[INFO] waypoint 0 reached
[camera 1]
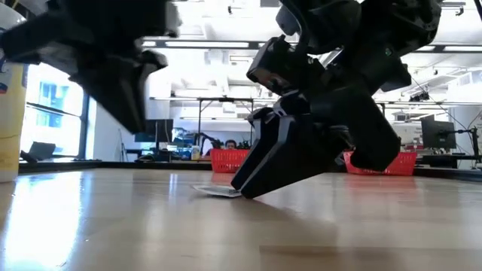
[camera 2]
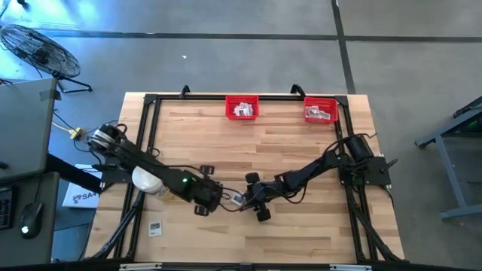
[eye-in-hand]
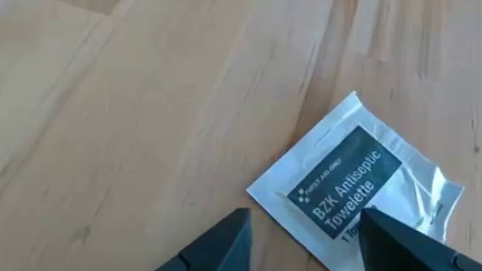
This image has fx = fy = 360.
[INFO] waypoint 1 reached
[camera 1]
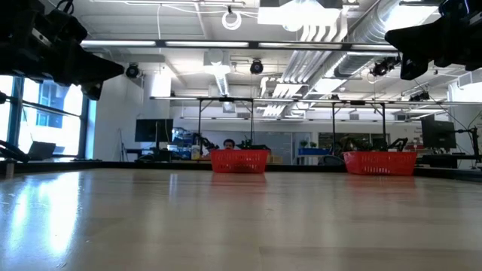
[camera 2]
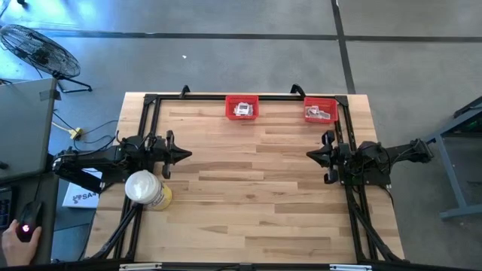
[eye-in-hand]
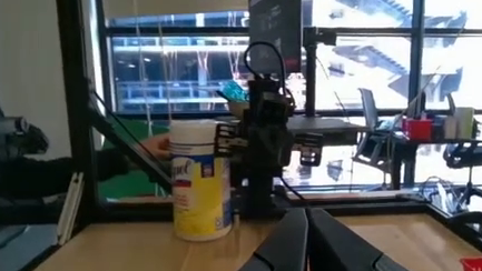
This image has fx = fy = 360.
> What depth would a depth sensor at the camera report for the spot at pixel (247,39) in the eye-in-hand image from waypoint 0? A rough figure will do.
approximately 13 centimeters
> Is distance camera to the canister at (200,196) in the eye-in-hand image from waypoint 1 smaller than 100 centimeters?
yes
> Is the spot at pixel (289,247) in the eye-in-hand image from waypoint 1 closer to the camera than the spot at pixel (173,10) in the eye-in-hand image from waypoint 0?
yes
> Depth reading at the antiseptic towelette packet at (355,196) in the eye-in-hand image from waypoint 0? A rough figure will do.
approximately 11 centimeters
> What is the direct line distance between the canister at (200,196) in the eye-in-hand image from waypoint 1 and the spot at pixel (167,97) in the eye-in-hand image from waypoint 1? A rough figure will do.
approximately 301 centimeters
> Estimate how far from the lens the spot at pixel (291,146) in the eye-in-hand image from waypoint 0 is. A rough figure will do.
approximately 11 centimeters
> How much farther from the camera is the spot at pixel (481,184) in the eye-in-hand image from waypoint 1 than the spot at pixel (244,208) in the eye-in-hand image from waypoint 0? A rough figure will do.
323 centimeters
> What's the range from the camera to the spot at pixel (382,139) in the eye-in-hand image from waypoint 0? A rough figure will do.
approximately 11 centimeters
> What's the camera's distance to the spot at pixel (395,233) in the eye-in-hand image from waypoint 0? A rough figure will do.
approximately 8 centimeters
